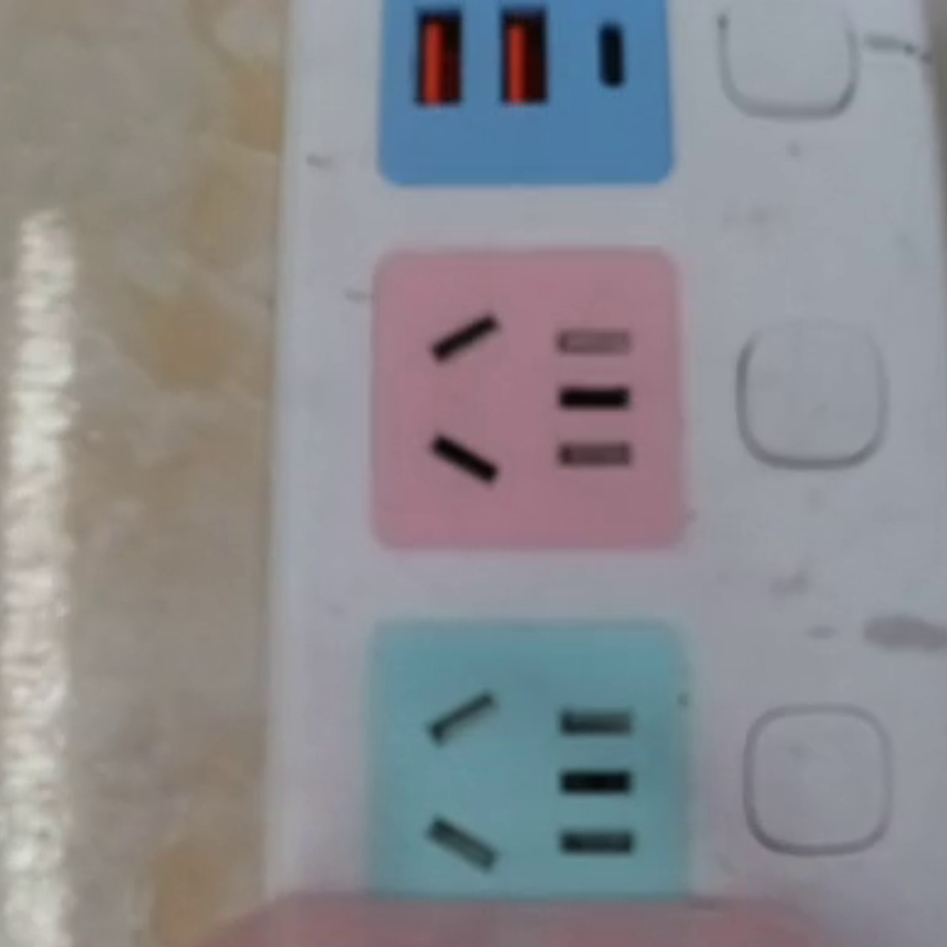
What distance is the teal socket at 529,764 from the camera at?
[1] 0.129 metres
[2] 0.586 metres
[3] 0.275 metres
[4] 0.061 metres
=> 1
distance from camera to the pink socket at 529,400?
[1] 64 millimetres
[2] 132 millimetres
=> 2
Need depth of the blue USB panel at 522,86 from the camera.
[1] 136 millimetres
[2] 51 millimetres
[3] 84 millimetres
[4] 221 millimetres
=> 1
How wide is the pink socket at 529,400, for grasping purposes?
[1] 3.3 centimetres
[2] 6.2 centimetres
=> 1
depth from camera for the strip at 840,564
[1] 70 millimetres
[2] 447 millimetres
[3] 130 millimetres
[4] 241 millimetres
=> 3
